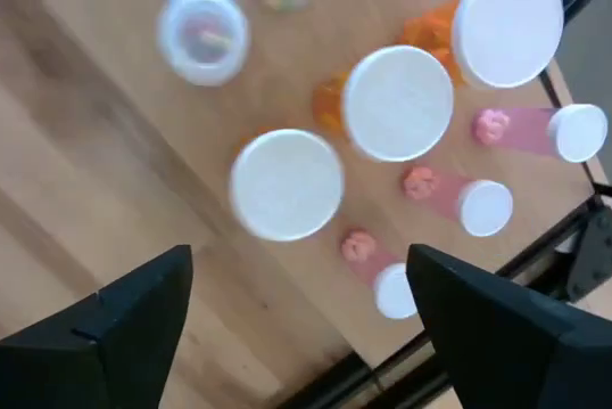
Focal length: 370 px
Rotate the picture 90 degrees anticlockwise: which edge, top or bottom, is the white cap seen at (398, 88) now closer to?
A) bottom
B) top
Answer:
B
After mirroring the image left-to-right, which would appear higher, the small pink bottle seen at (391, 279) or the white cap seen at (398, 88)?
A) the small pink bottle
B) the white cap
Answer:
B
